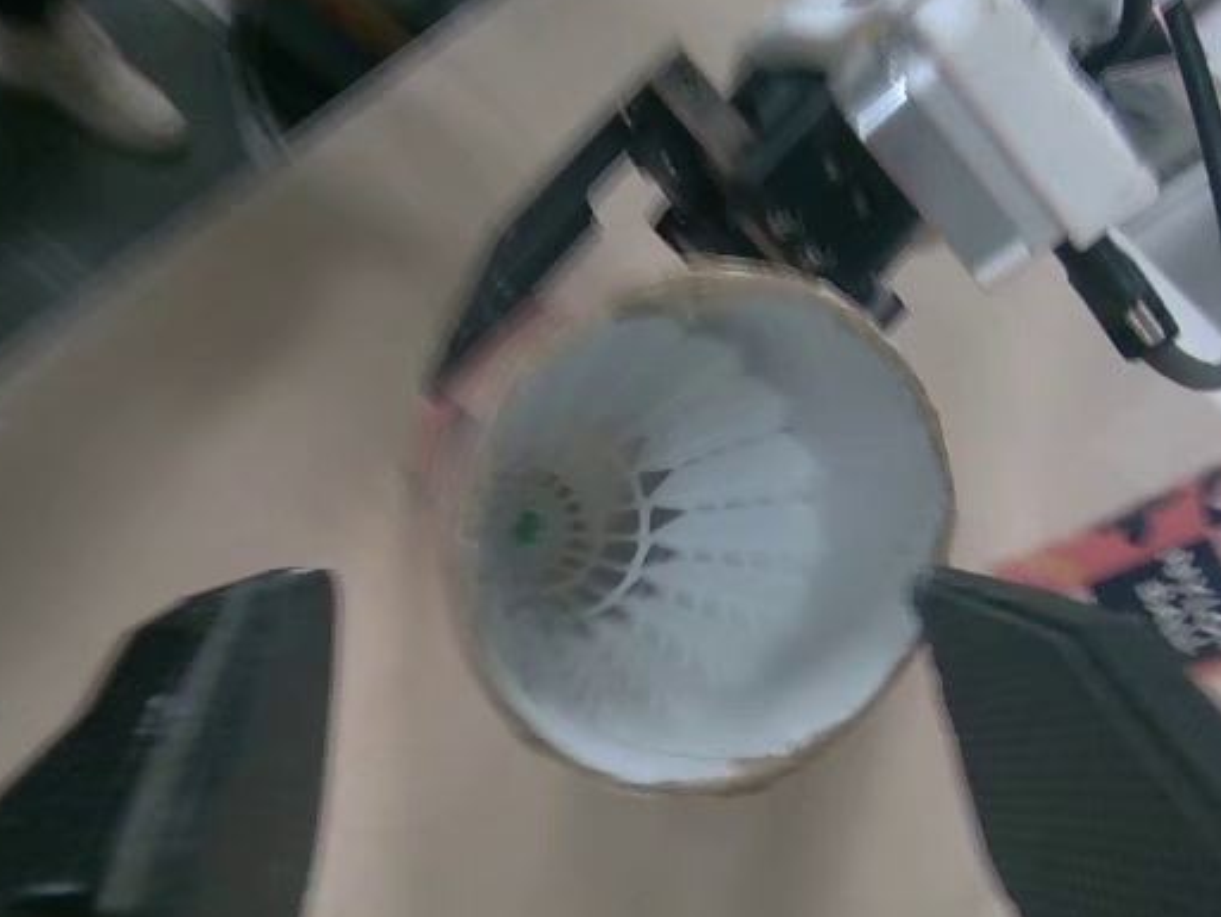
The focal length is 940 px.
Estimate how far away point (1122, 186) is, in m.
0.14
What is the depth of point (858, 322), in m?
0.12
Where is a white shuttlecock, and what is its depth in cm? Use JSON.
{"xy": [765, 439], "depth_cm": 14.8}
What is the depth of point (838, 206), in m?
0.19
